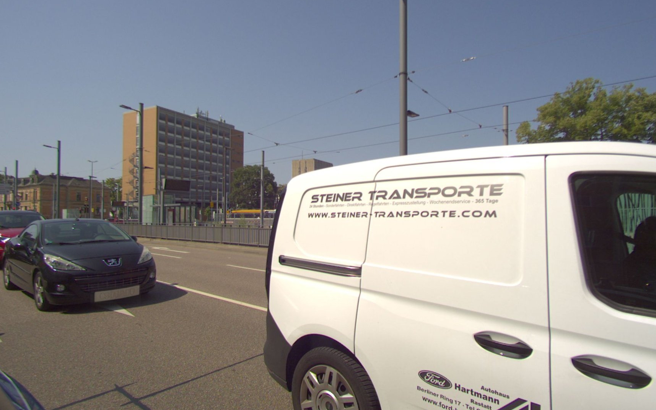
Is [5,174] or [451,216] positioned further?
[5,174]

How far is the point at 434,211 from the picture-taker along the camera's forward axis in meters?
1.86

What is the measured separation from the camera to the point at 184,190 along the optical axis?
2398 centimetres

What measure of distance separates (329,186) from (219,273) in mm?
8296

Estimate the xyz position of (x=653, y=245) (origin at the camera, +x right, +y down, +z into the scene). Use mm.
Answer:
(1207, 146, 1427)

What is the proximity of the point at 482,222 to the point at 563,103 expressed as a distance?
0.54 metres

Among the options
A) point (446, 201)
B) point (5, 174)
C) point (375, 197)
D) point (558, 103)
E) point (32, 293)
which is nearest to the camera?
point (558, 103)

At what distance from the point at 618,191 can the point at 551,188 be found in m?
0.23

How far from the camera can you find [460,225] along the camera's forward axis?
1.84 metres

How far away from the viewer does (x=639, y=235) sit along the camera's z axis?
159 centimetres

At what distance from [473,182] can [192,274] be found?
9058mm

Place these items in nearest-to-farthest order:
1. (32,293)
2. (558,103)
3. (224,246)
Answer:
(558,103)
(32,293)
(224,246)

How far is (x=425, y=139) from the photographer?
201 centimetres

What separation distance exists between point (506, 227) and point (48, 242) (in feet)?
22.8

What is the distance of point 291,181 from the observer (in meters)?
2.73

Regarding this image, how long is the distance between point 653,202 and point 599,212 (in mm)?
161

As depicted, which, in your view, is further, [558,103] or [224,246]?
[224,246]

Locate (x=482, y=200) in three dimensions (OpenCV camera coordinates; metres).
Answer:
(0.69, -0.02, 1.71)

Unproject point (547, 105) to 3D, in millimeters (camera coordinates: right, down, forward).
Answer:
(930, -409, 1625)

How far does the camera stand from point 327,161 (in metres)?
2.55

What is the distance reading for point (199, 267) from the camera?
11181mm

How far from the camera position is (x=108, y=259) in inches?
231

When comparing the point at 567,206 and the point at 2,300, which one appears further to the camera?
the point at 2,300
